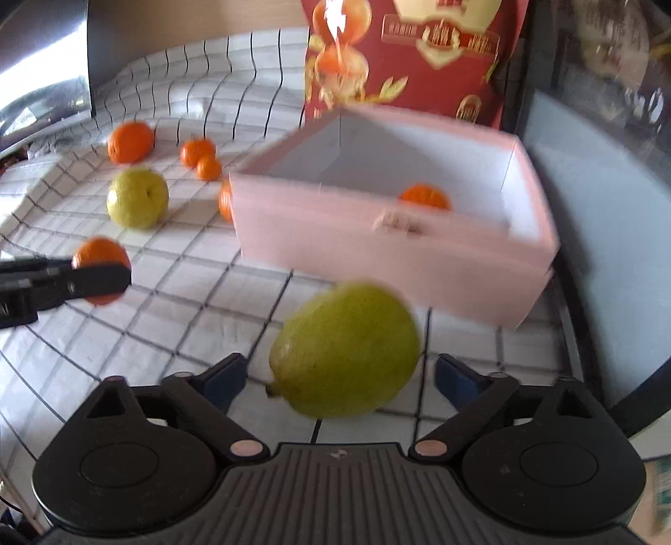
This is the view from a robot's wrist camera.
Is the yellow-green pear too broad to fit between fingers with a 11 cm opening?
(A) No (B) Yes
(A) No
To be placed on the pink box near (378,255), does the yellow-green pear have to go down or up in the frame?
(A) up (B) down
(A) up
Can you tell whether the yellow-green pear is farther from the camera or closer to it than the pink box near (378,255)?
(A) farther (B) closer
(B) closer
